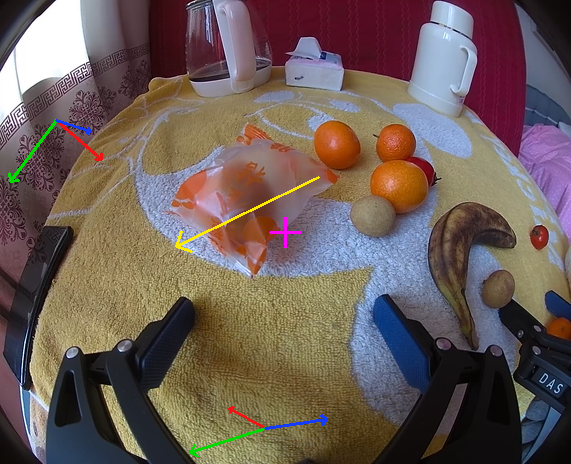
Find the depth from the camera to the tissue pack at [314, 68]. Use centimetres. Roughly 26.4 cm.
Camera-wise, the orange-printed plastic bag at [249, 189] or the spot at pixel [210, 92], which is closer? The orange-printed plastic bag at [249, 189].
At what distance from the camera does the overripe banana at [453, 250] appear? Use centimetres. Roughly 10.0 cm.
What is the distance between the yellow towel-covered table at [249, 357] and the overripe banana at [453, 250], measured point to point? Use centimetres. Roughly 12.6 cm.
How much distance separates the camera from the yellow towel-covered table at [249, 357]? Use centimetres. Roughly 9.3 cm.
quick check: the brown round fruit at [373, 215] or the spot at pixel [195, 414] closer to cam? The spot at pixel [195, 414].
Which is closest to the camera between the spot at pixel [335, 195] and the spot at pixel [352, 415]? The spot at pixel [352, 415].
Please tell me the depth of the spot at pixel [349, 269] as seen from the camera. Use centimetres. Roughly 12.0 cm.
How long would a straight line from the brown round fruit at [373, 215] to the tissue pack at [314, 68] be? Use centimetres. Roughly 28.6 cm.
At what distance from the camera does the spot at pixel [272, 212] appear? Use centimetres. Roughly 10.7 cm.
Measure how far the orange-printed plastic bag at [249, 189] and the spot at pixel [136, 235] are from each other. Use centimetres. Roughly 10.1 cm.
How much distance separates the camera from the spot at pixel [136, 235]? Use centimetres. Roughly 13.6 cm.
